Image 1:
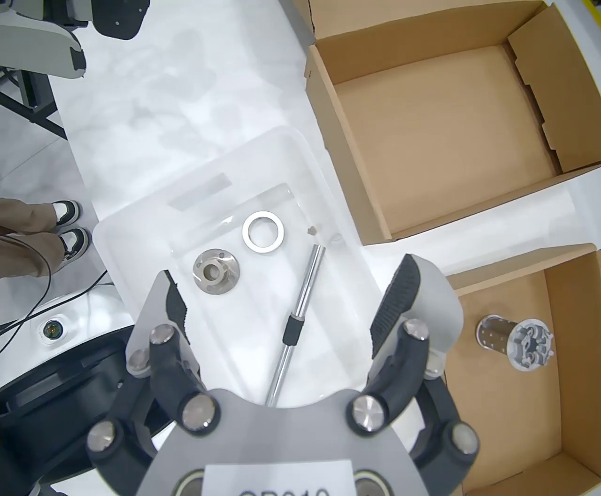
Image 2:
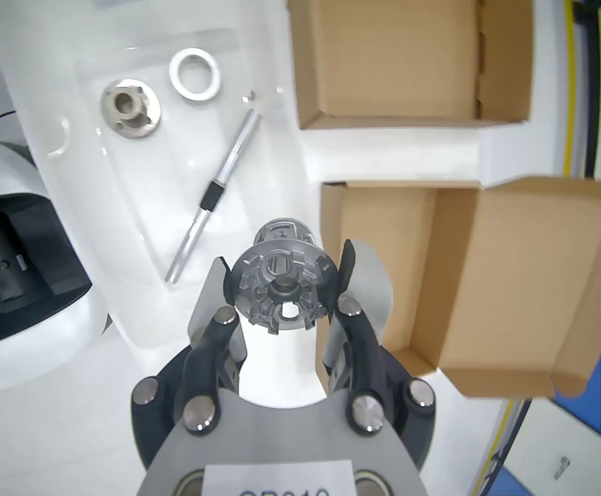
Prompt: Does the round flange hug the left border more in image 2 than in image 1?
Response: yes

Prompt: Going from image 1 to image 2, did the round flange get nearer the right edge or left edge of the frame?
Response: left edge

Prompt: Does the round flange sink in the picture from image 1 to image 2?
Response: no

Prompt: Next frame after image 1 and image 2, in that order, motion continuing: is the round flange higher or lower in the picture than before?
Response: higher

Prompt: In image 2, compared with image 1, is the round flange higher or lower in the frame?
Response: higher

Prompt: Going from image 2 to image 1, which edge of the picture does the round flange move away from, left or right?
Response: left

